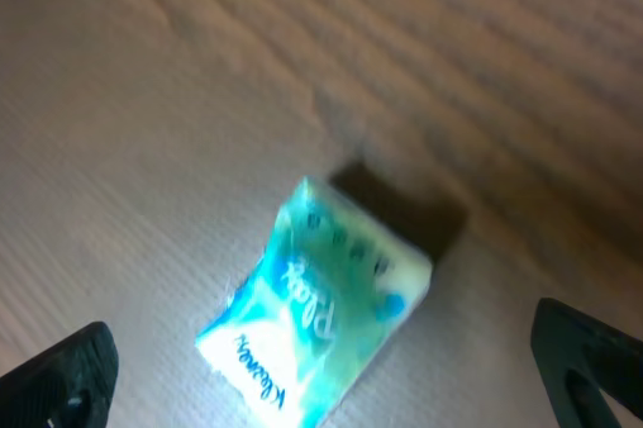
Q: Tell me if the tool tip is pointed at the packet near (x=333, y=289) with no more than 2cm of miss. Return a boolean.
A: True
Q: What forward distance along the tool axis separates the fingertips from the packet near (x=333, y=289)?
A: About 31mm
